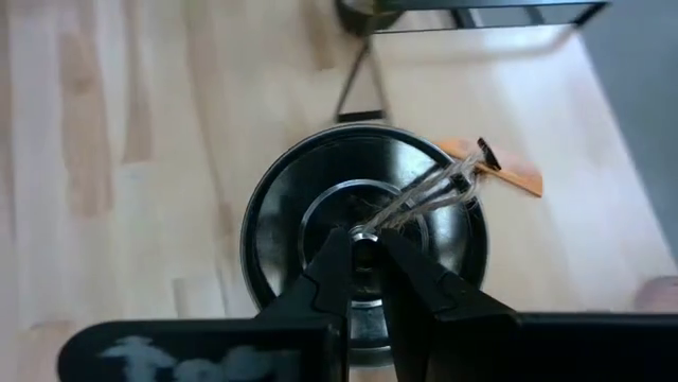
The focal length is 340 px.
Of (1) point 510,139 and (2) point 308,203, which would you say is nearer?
(2) point 308,203

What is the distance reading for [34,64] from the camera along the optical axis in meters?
0.372

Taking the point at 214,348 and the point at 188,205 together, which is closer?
the point at 214,348

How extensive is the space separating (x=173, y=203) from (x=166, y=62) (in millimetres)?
170

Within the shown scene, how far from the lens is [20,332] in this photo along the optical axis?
0.305 m

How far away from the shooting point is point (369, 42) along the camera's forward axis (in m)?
0.273

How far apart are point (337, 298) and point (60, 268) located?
37.3cm

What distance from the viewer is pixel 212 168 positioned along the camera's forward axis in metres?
0.372

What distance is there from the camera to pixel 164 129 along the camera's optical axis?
375 millimetres

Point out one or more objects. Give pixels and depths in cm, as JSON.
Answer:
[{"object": "orange tag", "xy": [506, 173], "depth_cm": 25.8}]

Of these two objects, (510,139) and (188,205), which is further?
(188,205)

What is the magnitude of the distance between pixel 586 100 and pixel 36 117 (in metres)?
0.532

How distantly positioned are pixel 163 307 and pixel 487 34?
0.386m

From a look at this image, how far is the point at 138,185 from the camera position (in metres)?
0.355

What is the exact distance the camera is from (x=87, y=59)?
0.383 m

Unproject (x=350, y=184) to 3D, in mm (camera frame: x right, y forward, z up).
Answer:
(6, 145, 2)

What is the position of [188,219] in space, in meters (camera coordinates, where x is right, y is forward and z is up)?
(-0.154, 0.354, -0.031)

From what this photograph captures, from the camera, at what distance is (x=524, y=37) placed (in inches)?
11.71
